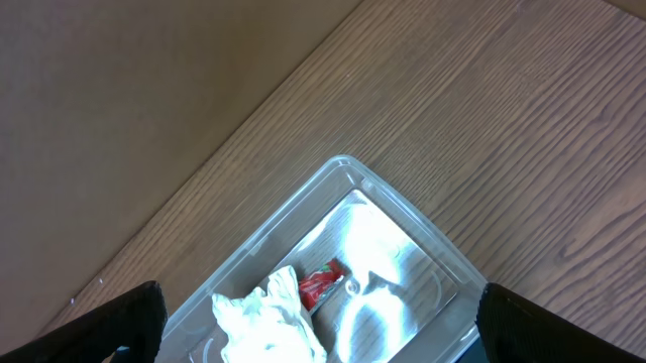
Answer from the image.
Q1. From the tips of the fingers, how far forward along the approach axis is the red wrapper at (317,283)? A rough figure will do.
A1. 0.19 meters

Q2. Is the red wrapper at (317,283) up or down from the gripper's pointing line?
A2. down

